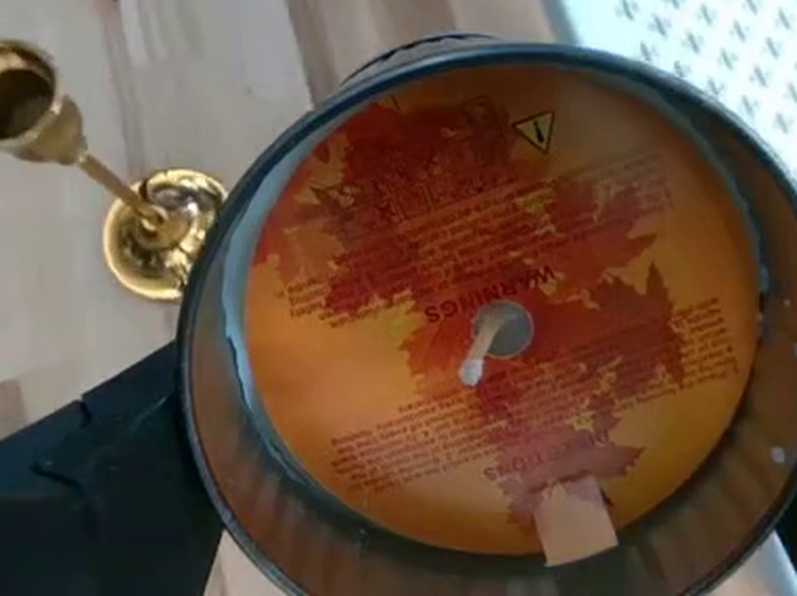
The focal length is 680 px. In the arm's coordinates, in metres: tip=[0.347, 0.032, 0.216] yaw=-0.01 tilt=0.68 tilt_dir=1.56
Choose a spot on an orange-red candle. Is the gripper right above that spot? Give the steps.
Orange-red candle: pixel (509, 325)
Where the gripper would land: (502, 335)
Error right in the image ≈ -0.001 m
Error up in the image ≈ -0.002 m
Image right, in the arm's axes = (cos(yaw), sin(yaw)) = (cos(-0.01), sin(-0.01)) = (1.000, -0.010)
Image up, in the arm's axes = (-sin(yaw), cos(yaw)) = (0.010, 1.000)
Move = error right × image right + error up × image up = -0.001 × (1.000, -0.010) + (-0.002) × (0.010, 1.000) = (-0.001, -0.002) m
Goal = tip + move = (0.347, 0.032) + (-0.001, -0.002) = (0.346, 0.030) m
Length of the move = √((-0.001)² + (-0.002)²) = 0.002 m
Lined up (within 0.02 m)? 0.002 < 0.02, so yes
